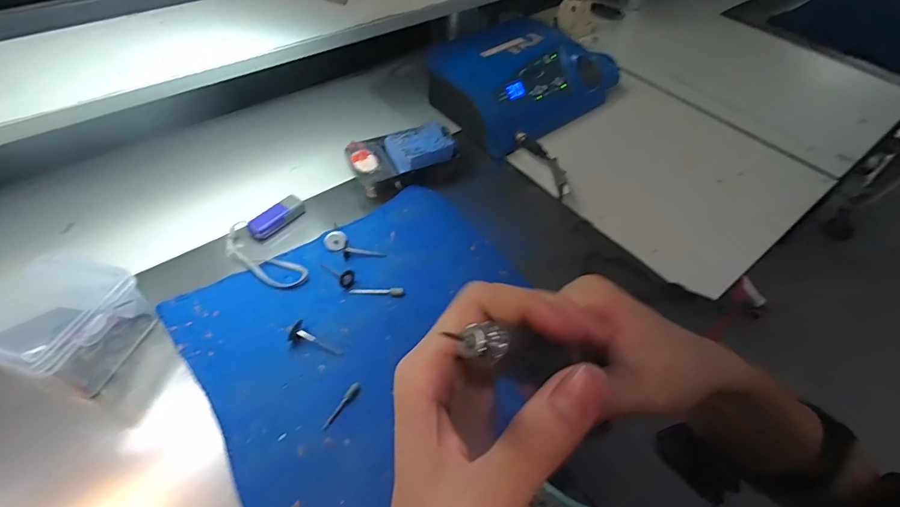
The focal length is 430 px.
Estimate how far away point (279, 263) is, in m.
0.414
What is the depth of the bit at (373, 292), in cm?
40.6
